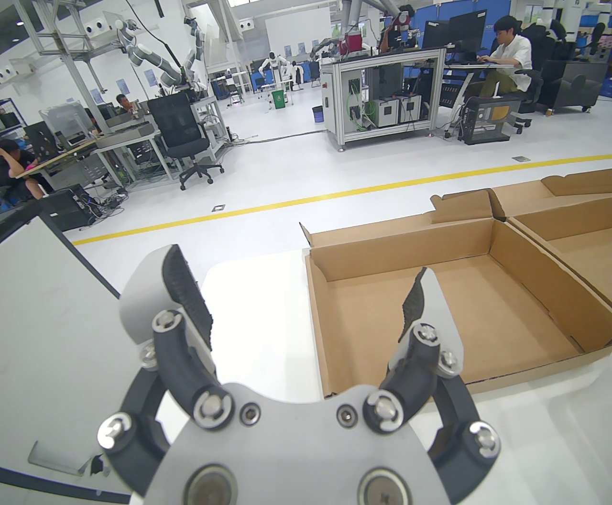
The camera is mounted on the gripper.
1. Next, the distance between the spot at pixel [242, 135] and the spot at pixel [179, 55].
A: 1.47 m B: 1.00 m
A
2. Compute the depth difference, the spot at pixel [342, 174] minus the spot at pixel [445, 265].
A: 4.30 m B: 9.26 m C: 2.00 m
C
3. How far from the camera would you say the spot at pixel [89, 415] is?
A: 0.37 m B: 0.21 m
A
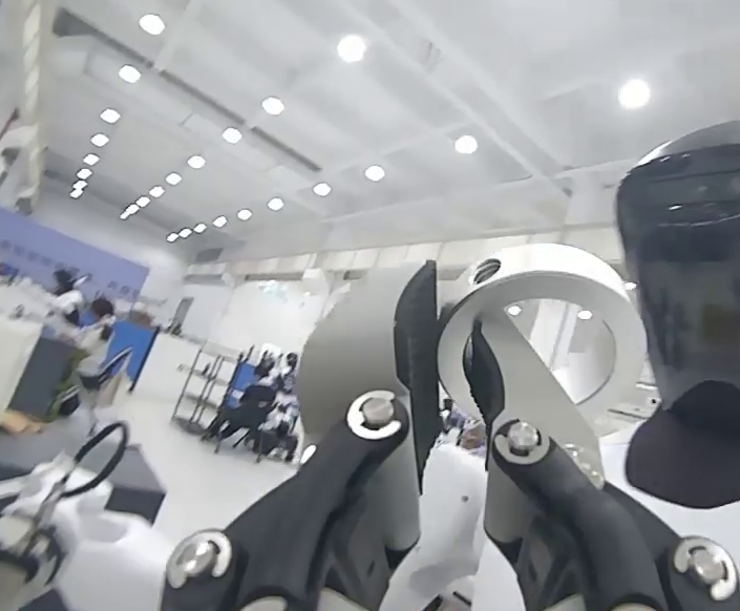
4. Next, the distance between the spot at pixel [151, 151] and the spot at pixel [651, 77].
A: 29.87 m B: 17.96 m C: 6.49 m D: 10.79 m
C
5. Compute the depth difference, the spot at pixel [263, 424] minus the spot at pixel [108, 406].
A: 1.54 m B: 0.83 m
B
6. How far from the camera would you say the spot at pixel [45, 128] is?
A: 2.03 m B: 14.06 m C: 7.37 m D: 3.87 m
C
